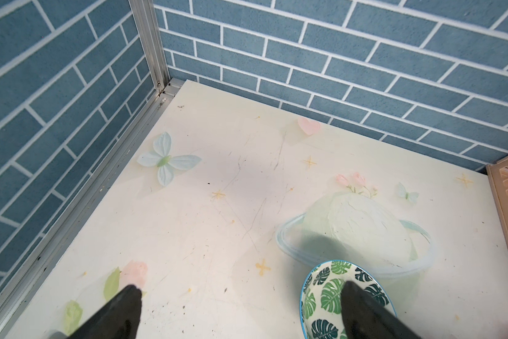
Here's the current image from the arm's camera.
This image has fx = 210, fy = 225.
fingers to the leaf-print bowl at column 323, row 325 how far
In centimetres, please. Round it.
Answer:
26
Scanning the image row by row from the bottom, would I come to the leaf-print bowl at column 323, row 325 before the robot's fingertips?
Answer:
yes
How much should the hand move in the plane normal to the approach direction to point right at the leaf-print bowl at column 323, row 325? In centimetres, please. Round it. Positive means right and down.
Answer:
11, 22
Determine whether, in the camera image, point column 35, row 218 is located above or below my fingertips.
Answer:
above
